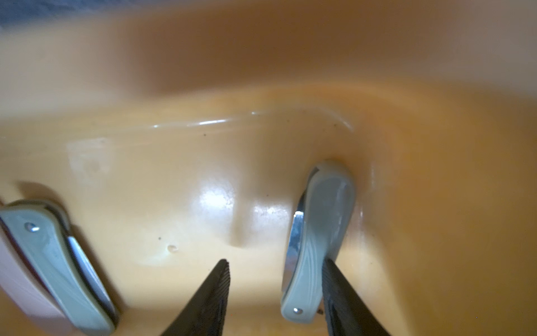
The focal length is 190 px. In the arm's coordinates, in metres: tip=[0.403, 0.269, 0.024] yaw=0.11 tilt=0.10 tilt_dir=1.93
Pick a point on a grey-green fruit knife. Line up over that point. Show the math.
Grey-green fruit knife: at (317, 238)
Going straight down, the gripper lands at: (273, 253)
Gap right in the image ≈ 0.019 m
Gap up in the image ≈ 0.020 m
Image right, in the arm's axes = (cos(yaw), sin(yaw)) = (cos(0.11), sin(0.11)) = (0.994, 0.110)
Image up, in the arm's axes = (-sin(yaw), cos(yaw)) = (-0.110, 0.994)
Move = gap right × image right + gap up × image up = 0.019 × (0.994, 0.110) + 0.020 × (-0.110, 0.994) = (0.017, 0.022) m
New position = tip + move = (0.403, 0.269) + (0.017, 0.022) = (0.420, 0.291) m
Distance to move = √(0.017² + 0.022²) = 0.028 m
Lined up before moving (within 0.02 m)? 0.028 ≥ 0.02, so no
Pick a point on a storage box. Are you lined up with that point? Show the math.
Storage box: at (174, 174)
Going straight down, the gripper lands at: (273, 253)
Gap right in the image ≈ -0.047 m
Gap up in the image ≈ 0.044 m
Image right, in the arm's axes = (cos(yaw), sin(yaw)) = (cos(0.11), sin(0.11)) = (0.994, 0.110)
Image up, in the arm's axes = (-sin(yaw), cos(yaw)) = (-0.110, 0.994)
Move = gap right × image right + gap up × image up = -0.047 × (0.994, 0.110) + 0.044 × (-0.110, 0.994) = (-0.052, 0.039) m
New position = tip + move = (0.403, 0.269) + (-0.052, 0.039) = (0.351, 0.308) m
Distance to move = √((-0.052)² + 0.039²) = 0.065 m
Lined up (within 0.02 m)? 0.065 ≥ 0.02, so no
